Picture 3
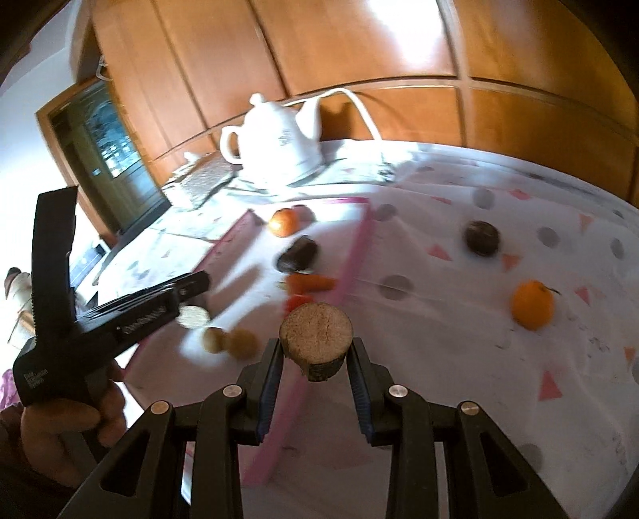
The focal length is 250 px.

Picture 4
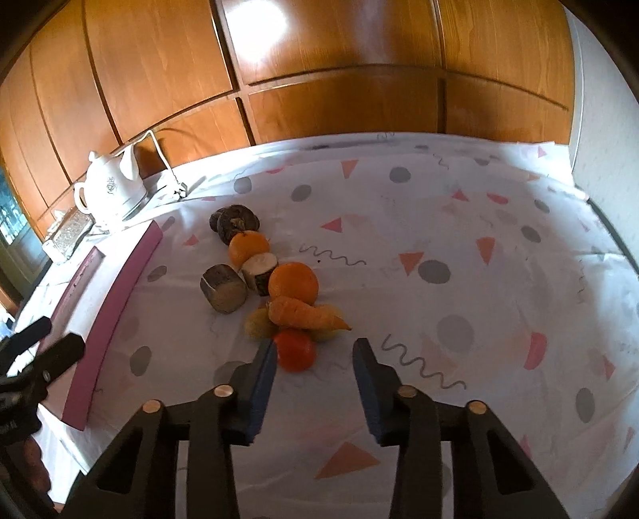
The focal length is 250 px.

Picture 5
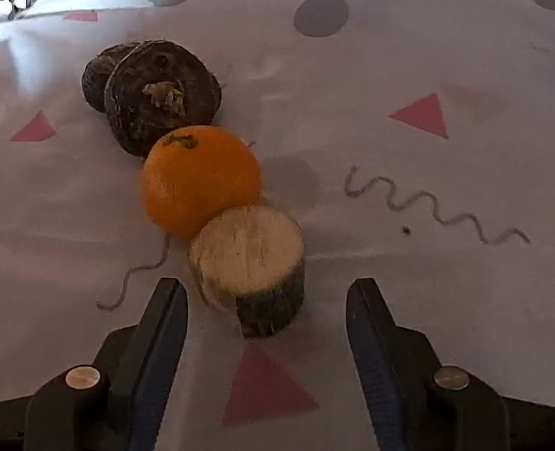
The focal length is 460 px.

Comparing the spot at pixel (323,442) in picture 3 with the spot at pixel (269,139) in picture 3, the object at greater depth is the spot at pixel (269,139) in picture 3.
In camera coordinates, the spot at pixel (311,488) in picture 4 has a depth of 103 millimetres.
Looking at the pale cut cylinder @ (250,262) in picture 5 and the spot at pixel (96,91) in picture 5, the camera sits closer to the pale cut cylinder @ (250,262) in picture 5.
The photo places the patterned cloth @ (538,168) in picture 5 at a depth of 157 millimetres.
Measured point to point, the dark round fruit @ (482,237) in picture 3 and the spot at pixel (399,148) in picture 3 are 275 millimetres apart.
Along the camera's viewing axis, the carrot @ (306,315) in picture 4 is 154 millimetres out.
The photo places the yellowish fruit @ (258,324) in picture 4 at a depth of 170 millimetres.
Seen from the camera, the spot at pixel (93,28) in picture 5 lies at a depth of 242 millimetres.
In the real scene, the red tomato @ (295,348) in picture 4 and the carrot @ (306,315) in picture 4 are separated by 22 millimetres, point to point.
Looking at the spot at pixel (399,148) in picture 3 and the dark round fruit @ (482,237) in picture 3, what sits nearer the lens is the dark round fruit @ (482,237) in picture 3.
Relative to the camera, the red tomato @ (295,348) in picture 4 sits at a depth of 152 millimetres.
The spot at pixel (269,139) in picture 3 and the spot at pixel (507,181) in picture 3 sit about 401 millimetres from each other.
